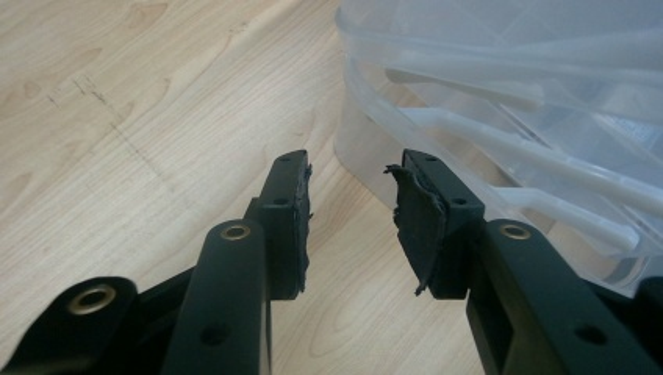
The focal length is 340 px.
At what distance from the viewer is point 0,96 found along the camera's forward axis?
24.6 cm

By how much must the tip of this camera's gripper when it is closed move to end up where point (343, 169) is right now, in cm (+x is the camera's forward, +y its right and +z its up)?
(15.2, 0.4, 0.9)

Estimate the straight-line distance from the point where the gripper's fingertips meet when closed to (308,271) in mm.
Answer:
142

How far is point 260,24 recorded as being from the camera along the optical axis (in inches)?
11.49

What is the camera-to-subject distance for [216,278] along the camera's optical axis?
0.063m

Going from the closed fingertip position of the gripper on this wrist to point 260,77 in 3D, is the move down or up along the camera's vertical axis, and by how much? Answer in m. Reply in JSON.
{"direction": "up", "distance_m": 0.085}

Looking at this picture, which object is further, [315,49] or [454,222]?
[315,49]

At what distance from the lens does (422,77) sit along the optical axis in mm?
296

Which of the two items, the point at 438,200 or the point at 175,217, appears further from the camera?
the point at 175,217

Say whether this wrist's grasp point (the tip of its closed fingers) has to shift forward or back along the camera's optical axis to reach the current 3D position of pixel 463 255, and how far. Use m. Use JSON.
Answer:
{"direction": "back", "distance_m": 0.024}

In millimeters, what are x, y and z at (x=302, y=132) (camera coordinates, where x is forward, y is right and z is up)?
(265, -23, 44)

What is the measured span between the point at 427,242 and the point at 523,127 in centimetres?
26.7

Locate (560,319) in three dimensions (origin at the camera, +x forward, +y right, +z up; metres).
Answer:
(0.053, 0.036, -0.021)

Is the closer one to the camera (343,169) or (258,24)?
(343,169)

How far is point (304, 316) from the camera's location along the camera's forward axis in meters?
0.224

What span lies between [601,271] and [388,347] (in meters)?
0.181

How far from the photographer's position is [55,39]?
0.265m

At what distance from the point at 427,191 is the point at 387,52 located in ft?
0.781

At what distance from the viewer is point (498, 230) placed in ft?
0.249

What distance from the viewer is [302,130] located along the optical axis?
26.6cm

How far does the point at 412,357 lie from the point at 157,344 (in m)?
0.200

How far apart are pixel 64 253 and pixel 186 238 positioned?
76mm

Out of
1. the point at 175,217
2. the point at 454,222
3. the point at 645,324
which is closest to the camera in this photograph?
the point at 645,324

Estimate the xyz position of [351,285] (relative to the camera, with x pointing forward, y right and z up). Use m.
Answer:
(0.234, 0.013, -0.067)

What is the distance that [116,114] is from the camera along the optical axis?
0.252 m

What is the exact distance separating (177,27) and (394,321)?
0.288 metres

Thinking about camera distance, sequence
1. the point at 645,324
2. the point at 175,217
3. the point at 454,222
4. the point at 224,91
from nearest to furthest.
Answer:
1. the point at 645,324
2. the point at 454,222
3. the point at 175,217
4. the point at 224,91
